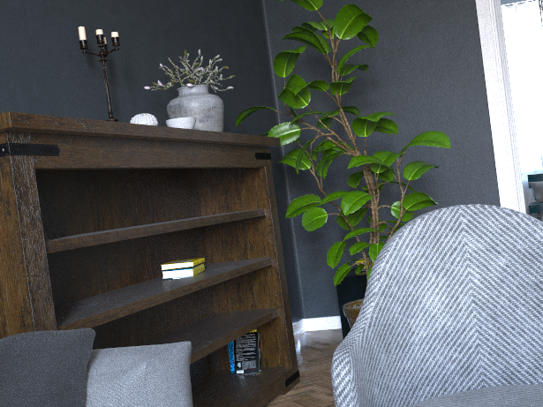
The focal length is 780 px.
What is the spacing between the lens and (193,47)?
4.09 meters

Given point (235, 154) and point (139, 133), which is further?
point (235, 154)

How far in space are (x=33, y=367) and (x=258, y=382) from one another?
2.01m

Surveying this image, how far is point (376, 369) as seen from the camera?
160cm

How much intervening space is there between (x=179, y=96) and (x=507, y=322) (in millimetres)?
2040

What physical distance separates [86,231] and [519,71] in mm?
7153

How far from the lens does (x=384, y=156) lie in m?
3.89

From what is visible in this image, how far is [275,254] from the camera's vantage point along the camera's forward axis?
365 centimetres

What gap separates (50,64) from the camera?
2936mm

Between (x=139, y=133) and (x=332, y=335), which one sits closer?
(x=139, y=133)

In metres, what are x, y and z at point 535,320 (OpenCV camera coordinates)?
(0.58, 0.25, 1.67)

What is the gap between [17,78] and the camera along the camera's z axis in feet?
9.02

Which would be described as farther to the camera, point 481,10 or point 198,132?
point 481,10

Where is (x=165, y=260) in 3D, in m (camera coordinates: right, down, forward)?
(-0.46, 0.25, 3.45)

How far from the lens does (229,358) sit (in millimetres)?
3819

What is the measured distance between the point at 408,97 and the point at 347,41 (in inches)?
21.0

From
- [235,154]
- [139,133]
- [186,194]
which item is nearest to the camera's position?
[139,133]

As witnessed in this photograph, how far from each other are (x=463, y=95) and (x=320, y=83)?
1.34 meters

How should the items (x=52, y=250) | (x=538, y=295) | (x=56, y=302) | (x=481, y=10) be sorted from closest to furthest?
(x=538, y=295) < (x=52, y=250) < (x=56, y=302) < (x=481, y=10)

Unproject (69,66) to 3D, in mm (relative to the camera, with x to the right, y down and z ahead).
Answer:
(-758, -516, 3043)

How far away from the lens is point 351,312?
12.4 feet

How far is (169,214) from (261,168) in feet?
1.55

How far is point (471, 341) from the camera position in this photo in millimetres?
1706
